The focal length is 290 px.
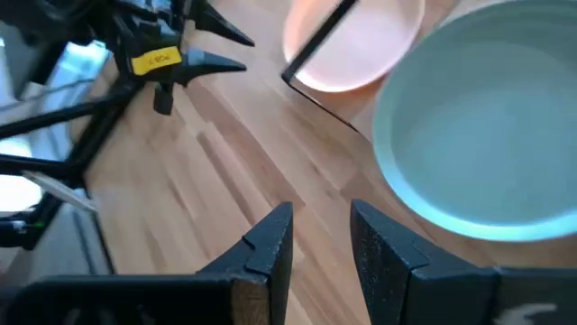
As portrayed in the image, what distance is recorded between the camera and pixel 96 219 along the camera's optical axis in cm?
64.3

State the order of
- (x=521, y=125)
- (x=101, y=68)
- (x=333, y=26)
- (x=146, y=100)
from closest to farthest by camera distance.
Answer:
(x=333, y=26) < (x=521, y=125) < (x=146, y=100) < (x=101, y=68)

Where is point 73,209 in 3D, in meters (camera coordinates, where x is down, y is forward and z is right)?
(0.114, 0.699, -0.533)

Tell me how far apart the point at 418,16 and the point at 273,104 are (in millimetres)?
220

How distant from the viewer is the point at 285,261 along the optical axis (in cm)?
7.6

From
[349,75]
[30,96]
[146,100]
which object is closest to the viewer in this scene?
[349,75]

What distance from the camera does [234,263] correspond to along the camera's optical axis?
2.42 inches

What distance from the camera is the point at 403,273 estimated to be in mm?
64

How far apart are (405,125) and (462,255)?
144mm

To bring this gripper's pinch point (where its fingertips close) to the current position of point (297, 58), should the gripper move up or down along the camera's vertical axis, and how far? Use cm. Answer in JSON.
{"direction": "up", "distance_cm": 9.1}

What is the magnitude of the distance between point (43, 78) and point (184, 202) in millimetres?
690

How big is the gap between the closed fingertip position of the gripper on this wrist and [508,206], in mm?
190

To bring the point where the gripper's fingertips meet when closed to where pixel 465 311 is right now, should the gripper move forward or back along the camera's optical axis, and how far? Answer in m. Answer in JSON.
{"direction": "back", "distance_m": 0.064}

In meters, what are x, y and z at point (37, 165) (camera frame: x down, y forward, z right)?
(0.006, 0.620, -0.550)

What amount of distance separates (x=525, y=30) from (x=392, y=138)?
129 millimetres

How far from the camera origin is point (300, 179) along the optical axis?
0.398 metres

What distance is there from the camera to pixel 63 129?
2.473ft

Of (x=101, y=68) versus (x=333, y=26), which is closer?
(x=333, y=26)

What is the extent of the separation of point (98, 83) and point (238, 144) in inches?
19.85

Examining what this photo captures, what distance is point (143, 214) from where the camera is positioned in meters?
0.561

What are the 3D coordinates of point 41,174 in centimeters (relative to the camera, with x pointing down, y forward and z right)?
(2.6, 62.6, -54.8)

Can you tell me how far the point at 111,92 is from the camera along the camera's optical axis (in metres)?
0.618

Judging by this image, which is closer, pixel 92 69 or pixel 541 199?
pixel 541 199

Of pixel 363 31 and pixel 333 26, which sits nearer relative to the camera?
pixel 333 26

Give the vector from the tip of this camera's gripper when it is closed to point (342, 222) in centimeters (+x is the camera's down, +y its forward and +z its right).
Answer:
(5.5, 25.0, 4.9)

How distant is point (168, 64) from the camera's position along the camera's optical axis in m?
0.301

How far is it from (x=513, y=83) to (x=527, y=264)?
0.540 feet
